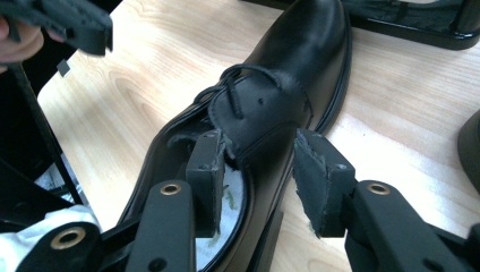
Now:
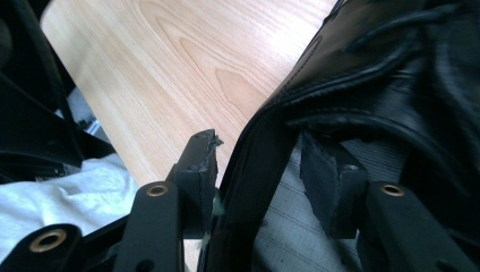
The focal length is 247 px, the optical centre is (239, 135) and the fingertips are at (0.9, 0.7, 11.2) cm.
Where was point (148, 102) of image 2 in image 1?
[114, 152]
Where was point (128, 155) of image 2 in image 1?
[93, 196]
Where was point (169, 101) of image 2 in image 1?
[130, 150]
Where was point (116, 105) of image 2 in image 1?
[88, 156]
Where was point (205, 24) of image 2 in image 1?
[160, 93]
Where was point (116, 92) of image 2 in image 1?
[90, 146]
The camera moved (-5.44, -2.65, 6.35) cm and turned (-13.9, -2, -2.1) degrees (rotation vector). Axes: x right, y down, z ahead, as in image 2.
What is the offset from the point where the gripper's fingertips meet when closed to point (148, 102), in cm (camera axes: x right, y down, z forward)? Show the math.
Match in image 1: (114, 152)
Lens distortion: small
With the camera's turn undone = (114, 152) rotated by (13.9, 2, 2.1) degrees = (123, 87)
Parallax in x = 123 - 148 = -25 px
Pixels from centre = 123 - 239 = -116 px
Depth = (focal length * move right - pixels from centre * move ahead) / parallax = (247 * (-5.44) - (-116) * 6.35) / (-25) = (-1343.68 - (-736.6)) / (-25) = -607.08 / (-25) = 24.3 cm
Right of the camera = (x - centre x) * depth / focal length = (148 - 239) * 24.3 / 247 = -9.0 cm
Down from the camera = (y - centre y) * depth / focal length = (102 - 135) * 24.3 / 247 = -3.2 cm
Offset = (right, down, depth) - fingertips = (-9.0, -3.2, 24.3) - (0.9, 0.7, 11.2) = (-9.9, -3.9, 13.1) cm
Would the fingertips close on that exact spot? no
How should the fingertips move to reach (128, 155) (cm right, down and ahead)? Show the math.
Match in image 1: (93, 196)
Lens distortion: small
With the camera's turn undone = (93, 196) rotated by (13.9, 2, 2.1) degrees = (107, 129)
Parallax in y = 129 - 155 = -26 px
Pixels from centre = 129 - 135 = -6 px
Depth = (focal length * move down - pixels from centre * move ahead) / parallax = (247 * (-2.65) - (-6) * 6.35) / (-26) = (-654.55 - (-38.1)) / (-26) = -616.45 / (-26) = 23.7 cm
Right of the camera = (x - centre x) * depth / focal length = (128 - 239) * 23.7 / 247 = -10.7 cm
Down from the camera = (y - centre y) * depth / focal length = (155 - 135) * 23.7 / 247 = 1.9 cm
Offset = (right, down, depth) - fingertips = (-10.7, 1.9, 23.7) - (0.9, 0.7, 11.2) = (-11.6, 1.2, 12.5) cm
Would the fingertips close on that exact spot? no
